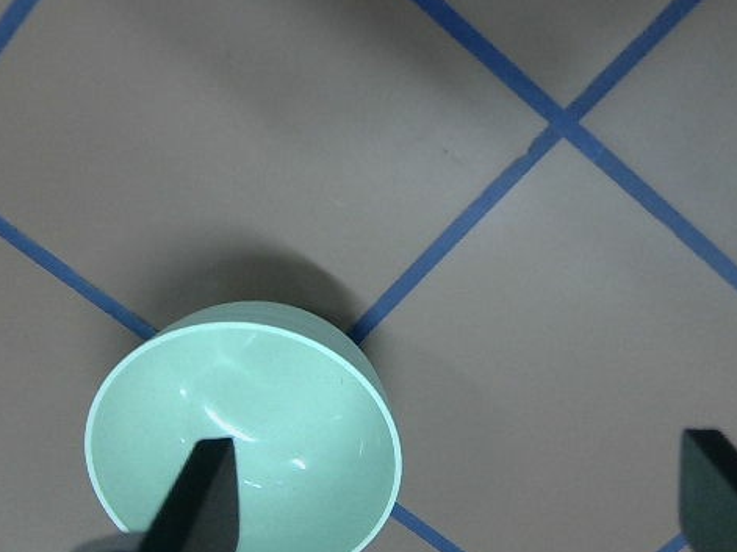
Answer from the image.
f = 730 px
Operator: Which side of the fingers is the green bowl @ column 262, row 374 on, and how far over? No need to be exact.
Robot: Just about 3 inches to the left.
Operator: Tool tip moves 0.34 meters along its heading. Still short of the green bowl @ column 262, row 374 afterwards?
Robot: no
